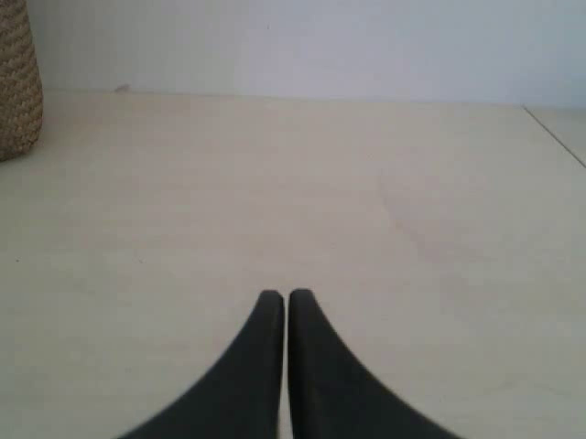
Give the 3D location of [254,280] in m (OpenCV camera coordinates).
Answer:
(-0.031, 0.066, 0.370)

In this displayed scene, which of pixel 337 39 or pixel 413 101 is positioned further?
pixel 413 101

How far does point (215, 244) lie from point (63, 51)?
0.416 metres

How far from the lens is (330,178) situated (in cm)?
50.2

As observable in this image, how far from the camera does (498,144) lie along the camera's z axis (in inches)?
23.17

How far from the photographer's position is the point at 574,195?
0.498 meters

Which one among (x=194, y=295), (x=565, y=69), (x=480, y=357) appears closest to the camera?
(x=480, y=357)

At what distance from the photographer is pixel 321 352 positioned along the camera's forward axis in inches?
3.32

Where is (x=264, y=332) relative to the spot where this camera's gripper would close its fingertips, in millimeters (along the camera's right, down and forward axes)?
(-5, -5, -29)

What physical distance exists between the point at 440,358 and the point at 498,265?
12.4cm

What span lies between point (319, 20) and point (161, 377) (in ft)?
1.618

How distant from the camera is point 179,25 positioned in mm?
612

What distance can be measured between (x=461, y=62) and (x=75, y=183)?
1.757 ft

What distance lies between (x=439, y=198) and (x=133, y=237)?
311 millimetres

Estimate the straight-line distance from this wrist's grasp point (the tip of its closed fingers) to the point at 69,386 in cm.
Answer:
23.6

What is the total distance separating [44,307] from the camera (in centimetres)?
33.8

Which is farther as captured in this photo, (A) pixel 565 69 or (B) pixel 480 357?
(A) pixel 565 69

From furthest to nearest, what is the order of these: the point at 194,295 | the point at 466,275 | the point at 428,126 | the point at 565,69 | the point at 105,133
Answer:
1. the point at 565,69
2. the point at 428,126
3. the point at 105,133
4. the point at 466,275
5. the point at 194,295

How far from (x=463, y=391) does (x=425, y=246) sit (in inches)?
5.66

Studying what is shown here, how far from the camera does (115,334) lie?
32.1cm

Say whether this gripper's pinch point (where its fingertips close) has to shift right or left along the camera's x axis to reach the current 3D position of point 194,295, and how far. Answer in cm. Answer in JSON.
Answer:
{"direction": "left", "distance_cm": 7.6}

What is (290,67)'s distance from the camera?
0.651m

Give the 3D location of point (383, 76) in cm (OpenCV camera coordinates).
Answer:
(13.4, -18.2, 66.4)

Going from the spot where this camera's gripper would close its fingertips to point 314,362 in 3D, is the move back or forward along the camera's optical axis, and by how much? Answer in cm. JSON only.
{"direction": "back", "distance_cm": 3.9}

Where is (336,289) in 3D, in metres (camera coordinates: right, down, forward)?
(0.036, 0.073, 0.368)

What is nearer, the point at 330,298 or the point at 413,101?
the point at 330,298

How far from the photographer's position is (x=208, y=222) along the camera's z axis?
16.88 inches
